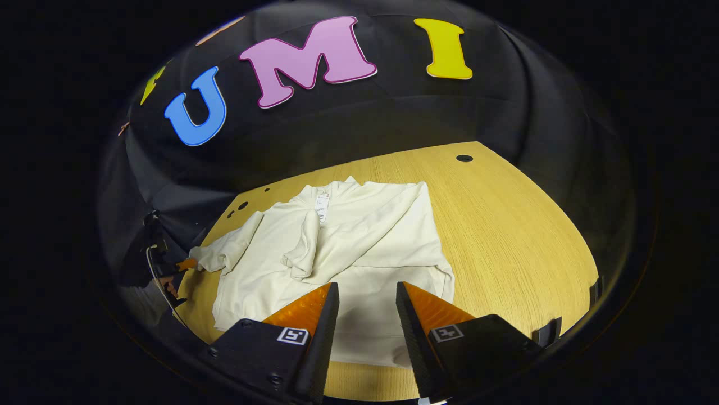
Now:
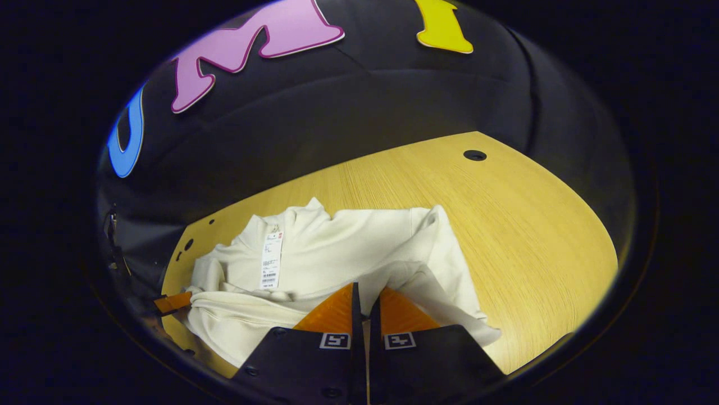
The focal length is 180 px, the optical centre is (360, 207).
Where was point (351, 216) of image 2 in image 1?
[373, 185]
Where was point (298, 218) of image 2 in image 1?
[340, 186]
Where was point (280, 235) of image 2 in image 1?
[328, 195]
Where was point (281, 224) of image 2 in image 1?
[328, 190]
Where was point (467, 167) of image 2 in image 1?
[455, 166]
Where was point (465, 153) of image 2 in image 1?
[458, 156]
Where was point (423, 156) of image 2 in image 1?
[426, 156]
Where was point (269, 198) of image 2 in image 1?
[318, 176]
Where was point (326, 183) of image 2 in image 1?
[360, 169]
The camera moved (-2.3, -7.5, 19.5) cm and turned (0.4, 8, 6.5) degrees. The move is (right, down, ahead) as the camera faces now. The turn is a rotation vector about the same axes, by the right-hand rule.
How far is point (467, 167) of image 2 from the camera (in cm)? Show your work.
Same point in image 1: (455, 166)
Lens distortion: too large to triangulate
Depth by eye: about 31.1 cm
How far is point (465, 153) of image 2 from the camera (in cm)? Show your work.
Same point in image 1: (458, 156)
Lens distortion: too large to triangulate
Depth by eye: about 35.3 cm
